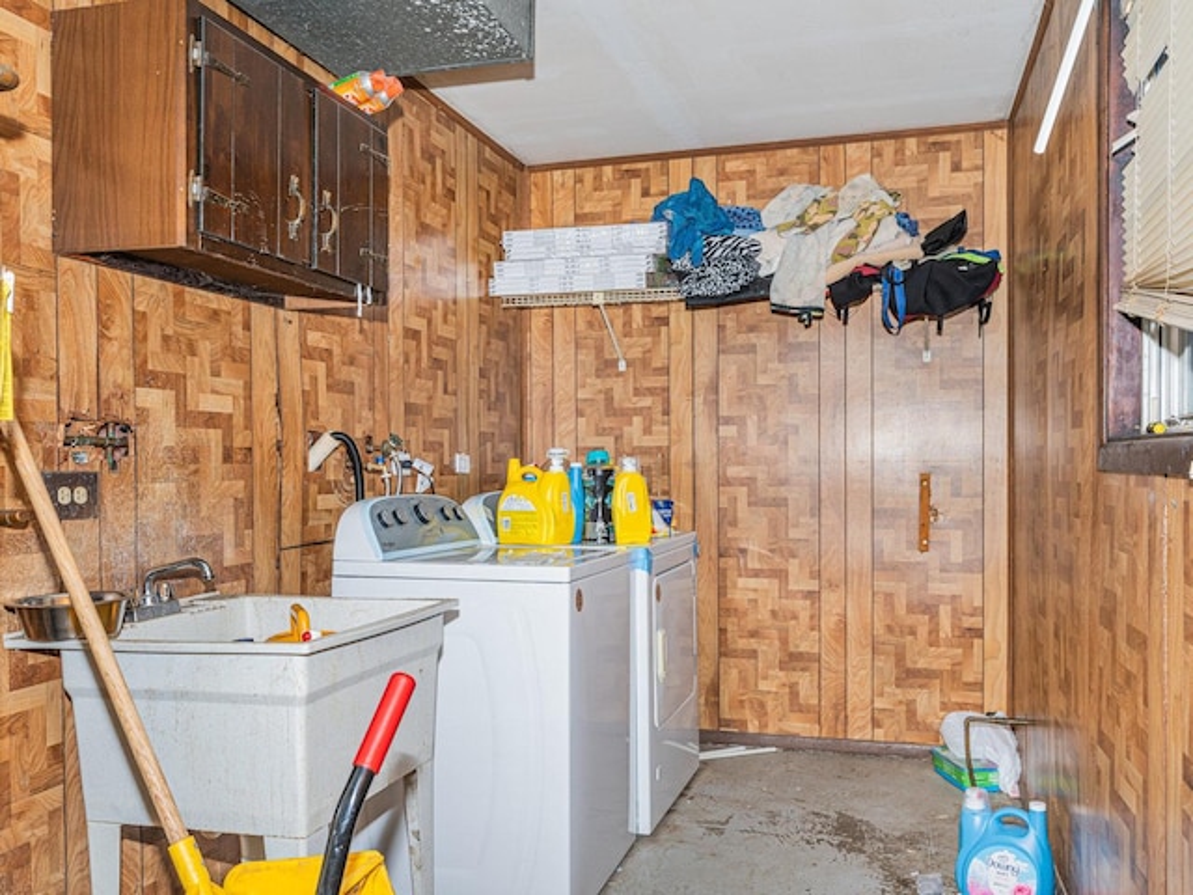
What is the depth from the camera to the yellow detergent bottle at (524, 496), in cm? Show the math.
Opposite edges: (518, 458), (518, 545)
True size across the view: about 29.4 cm
Size in pixels = 545 - 458 = 87 px
Focal length: about 980 px
Depth = focal length * true size / size in pixels = 980 * 29.4 / 87 = 331.2 cm
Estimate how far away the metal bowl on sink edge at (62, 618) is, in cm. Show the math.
Opposite edges: (5, 610), (128, 604)
True size across the view: about 23.1 cm
Size in pixels = sqrt((128 - 5)^2 + (610 - 604)^2) = 123 px
Depth = focal length * true size / size in pixels = 980 * 23.1 / 123 = 184.0 cm
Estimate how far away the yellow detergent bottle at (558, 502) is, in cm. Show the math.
Opposite edges: (551, 448), (564, 545)
True size across the view: about 33.8 cm
Size in pixels = sqrt((564 - 551)^2 + (545 - 448)^2) = 98 px
Depth = focal length * true size / size in pixels = 980 * 33.8 / 98 = 338.0 cm
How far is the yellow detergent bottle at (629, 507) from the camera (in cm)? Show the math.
Opposite edges: (628, 456), (634, 546)
True size across the view: about 31.6 cm
Size in pixels = sqrt((634 - 628)^2 + (546 - 456)^2) = 90 px
Depth = focal length * true size / size in pixels = 980 * 31.6 / 90 = 344.1 cm
